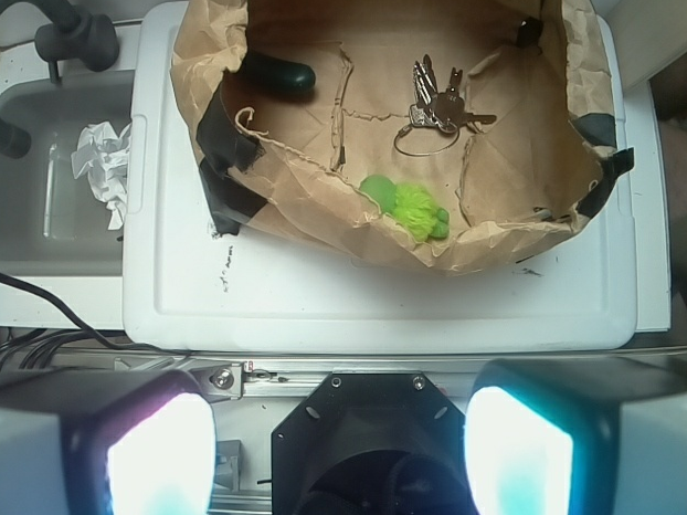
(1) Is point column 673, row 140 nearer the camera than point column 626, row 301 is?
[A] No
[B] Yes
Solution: A
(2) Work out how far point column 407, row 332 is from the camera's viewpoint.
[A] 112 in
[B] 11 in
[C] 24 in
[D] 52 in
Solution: B
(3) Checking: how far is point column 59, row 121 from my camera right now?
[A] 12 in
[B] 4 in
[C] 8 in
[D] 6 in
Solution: A
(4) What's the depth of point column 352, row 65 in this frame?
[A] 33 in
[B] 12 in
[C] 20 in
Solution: B
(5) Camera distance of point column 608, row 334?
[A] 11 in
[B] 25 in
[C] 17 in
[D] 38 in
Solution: A
